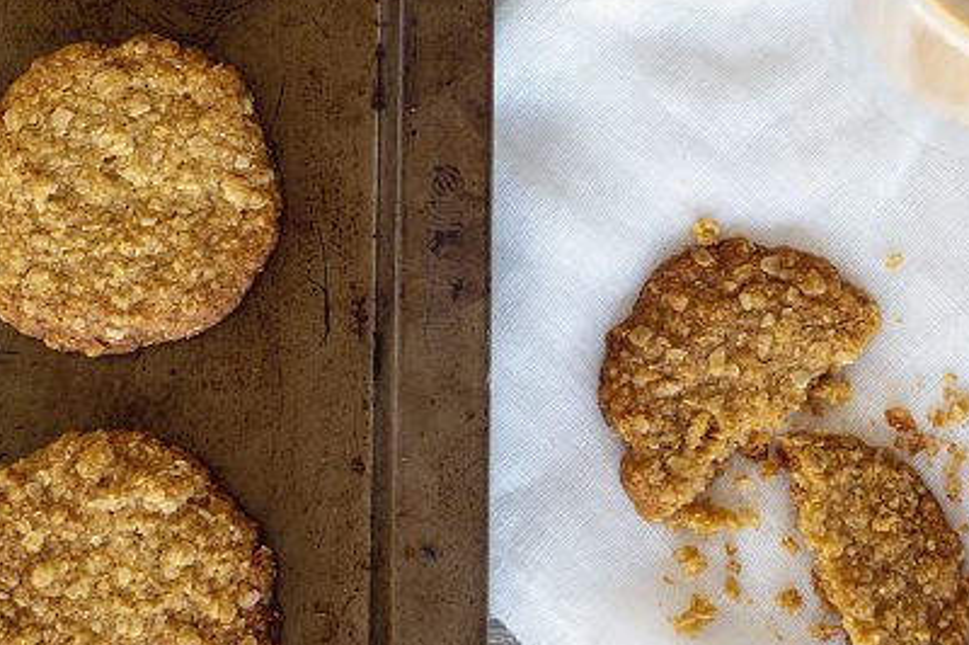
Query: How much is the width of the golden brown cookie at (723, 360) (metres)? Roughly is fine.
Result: 0.05 metres
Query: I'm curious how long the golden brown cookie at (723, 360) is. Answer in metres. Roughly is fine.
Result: 0.07 metres
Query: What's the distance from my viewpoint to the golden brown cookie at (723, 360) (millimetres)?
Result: 594 millimetres
